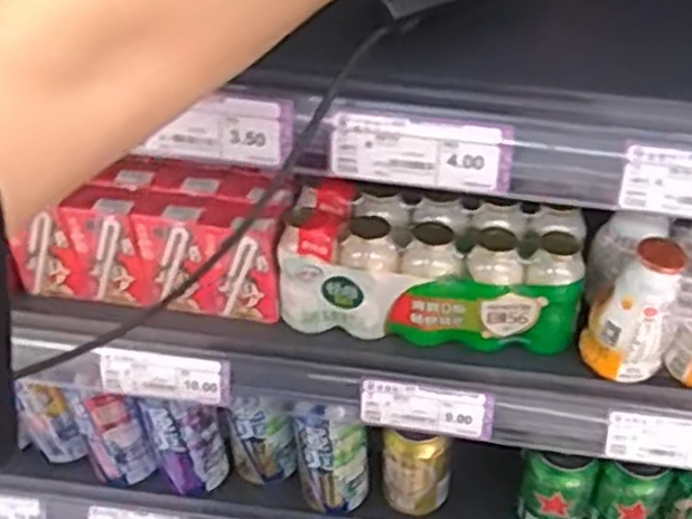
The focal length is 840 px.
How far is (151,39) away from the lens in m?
0.357

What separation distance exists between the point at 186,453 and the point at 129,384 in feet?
0.520

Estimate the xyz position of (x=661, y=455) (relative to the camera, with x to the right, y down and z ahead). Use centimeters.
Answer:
(22.9, 14.2, 57.8)

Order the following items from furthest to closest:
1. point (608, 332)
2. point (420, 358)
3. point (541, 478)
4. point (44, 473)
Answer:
point (44, 473) > point (541, 478) > point (420, 358) > point (608, 332)

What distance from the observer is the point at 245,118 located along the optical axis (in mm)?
477

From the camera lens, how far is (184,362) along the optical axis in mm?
641

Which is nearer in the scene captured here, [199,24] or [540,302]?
[199,24]

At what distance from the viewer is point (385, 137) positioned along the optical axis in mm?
467

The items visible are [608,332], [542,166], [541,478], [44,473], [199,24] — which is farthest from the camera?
[44,473]

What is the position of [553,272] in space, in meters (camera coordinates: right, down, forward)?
(0.146, 0.009, 0.581)

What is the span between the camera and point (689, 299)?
0.540 m

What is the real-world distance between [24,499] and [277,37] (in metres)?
0.615

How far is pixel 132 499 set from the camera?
823 millimetres

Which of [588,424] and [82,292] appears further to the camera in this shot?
[82,292]

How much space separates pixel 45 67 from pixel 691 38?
450 mm

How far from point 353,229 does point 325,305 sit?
6.5 centimetres

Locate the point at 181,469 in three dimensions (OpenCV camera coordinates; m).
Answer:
(-0.152, 0.198, 0.791)

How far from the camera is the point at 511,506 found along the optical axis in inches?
30.27

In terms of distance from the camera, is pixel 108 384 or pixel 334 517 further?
pixel 334 517

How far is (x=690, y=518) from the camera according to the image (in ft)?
2.339

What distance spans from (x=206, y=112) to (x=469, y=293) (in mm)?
218

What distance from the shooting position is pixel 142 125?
1.233 feet

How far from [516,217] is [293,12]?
10.79 inches
